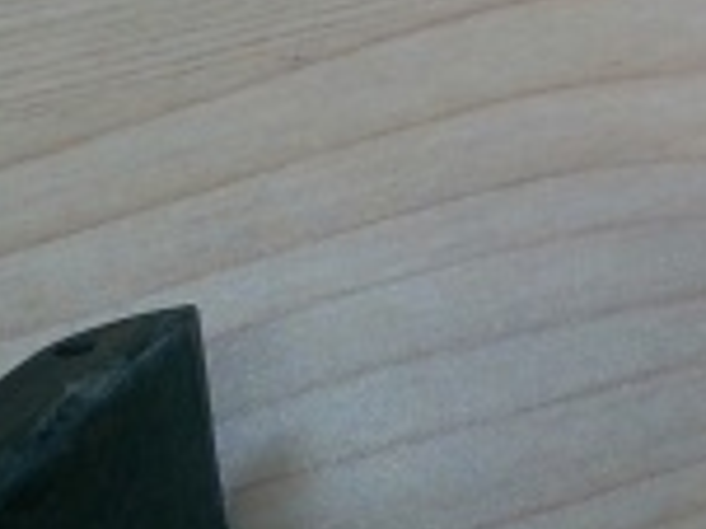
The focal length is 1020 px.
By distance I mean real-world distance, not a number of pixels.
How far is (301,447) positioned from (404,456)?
0.034 ft

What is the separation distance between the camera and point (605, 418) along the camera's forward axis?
0.325 ft

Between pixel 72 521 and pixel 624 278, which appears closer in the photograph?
pixel 72 521

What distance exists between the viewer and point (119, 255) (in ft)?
0.394

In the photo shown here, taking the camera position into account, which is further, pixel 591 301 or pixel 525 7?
pixel 525 7

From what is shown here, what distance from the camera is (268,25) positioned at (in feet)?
0.432

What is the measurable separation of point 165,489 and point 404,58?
0.064 metres

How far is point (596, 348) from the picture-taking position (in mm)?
103

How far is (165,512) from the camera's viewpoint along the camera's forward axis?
0.082 meters

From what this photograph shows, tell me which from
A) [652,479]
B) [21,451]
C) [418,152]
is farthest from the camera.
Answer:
[418,152]

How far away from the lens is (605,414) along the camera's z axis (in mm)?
99

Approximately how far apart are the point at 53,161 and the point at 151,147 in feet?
0.036

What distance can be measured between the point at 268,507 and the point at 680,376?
0.043 metres

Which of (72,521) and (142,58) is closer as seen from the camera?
(72,521)

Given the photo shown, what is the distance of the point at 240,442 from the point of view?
0.350 feet

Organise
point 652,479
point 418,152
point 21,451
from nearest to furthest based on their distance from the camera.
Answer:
point 21,451 < point 652,479 < point 418,152

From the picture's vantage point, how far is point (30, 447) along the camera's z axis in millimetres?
71

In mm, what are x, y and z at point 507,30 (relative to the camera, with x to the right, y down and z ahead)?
(19, -28, 124)

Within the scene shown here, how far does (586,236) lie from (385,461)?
0.106ft

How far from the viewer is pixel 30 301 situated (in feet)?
0.392

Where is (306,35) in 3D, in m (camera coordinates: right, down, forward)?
(-0.005, -0.028, 0.130)

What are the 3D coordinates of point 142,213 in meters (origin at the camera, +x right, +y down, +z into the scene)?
(-0.022, -0.006, 0.122)

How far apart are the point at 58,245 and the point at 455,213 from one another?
44mm
